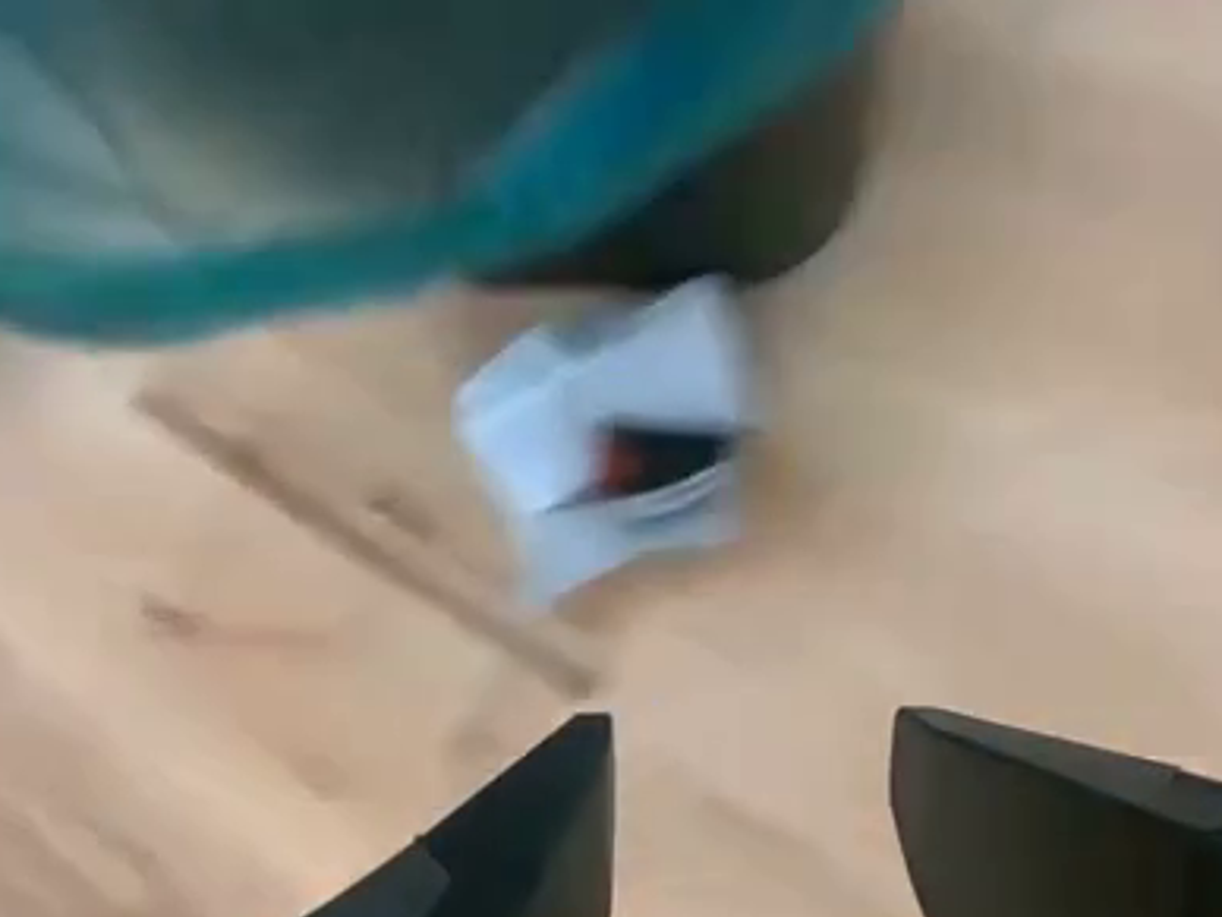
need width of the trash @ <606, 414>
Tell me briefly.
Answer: 8cm, roughly.
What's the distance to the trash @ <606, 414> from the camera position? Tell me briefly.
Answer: Close to 28cm.
